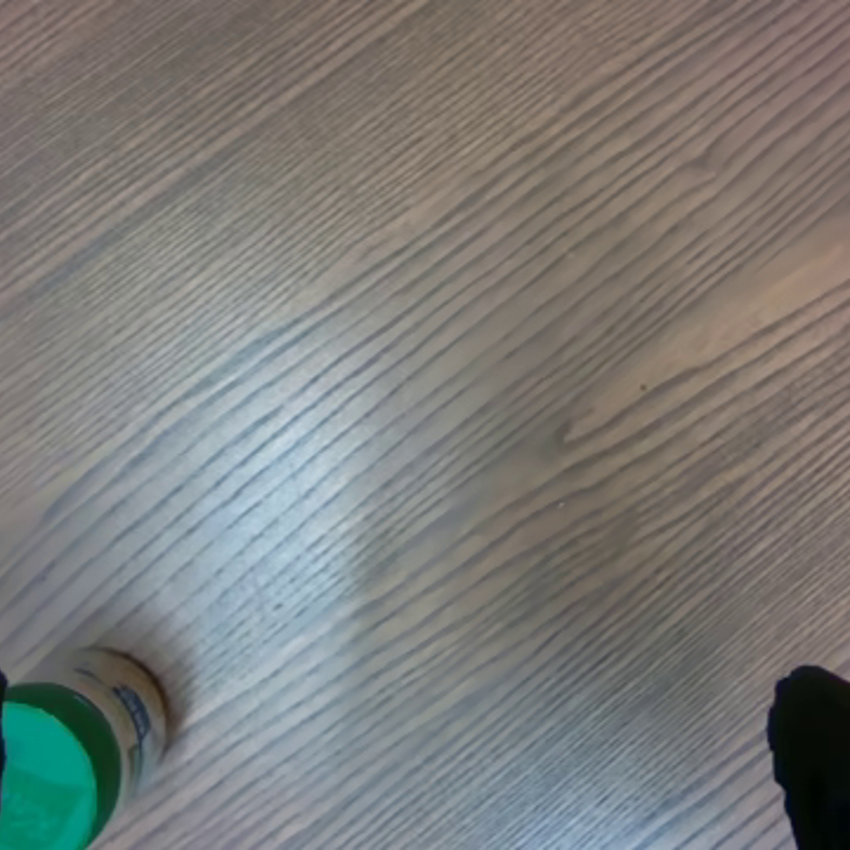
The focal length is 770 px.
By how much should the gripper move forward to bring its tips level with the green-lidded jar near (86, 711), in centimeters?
13.5

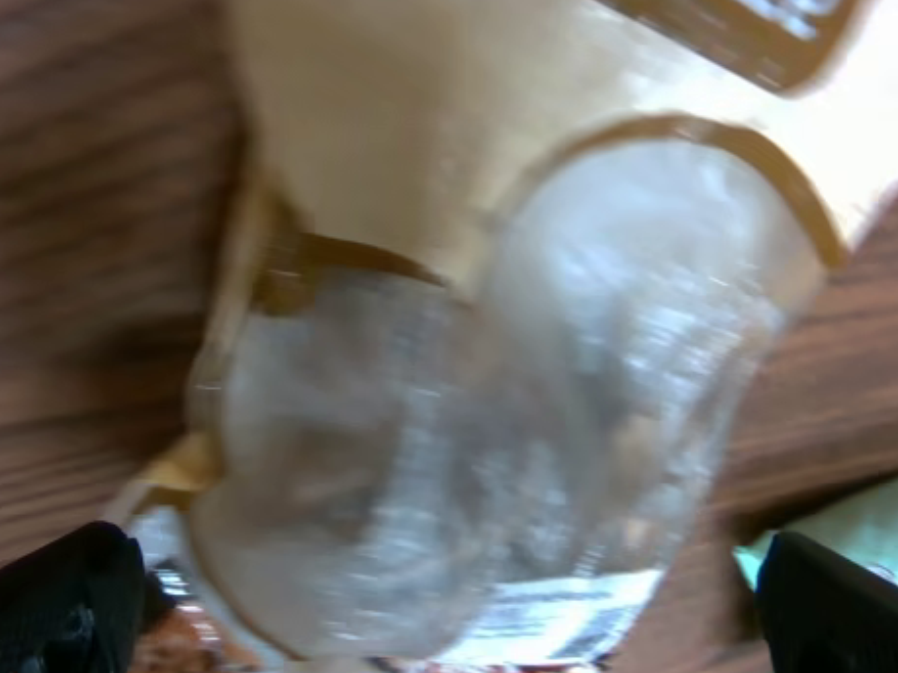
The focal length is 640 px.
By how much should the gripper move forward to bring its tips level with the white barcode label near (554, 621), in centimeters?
2.6

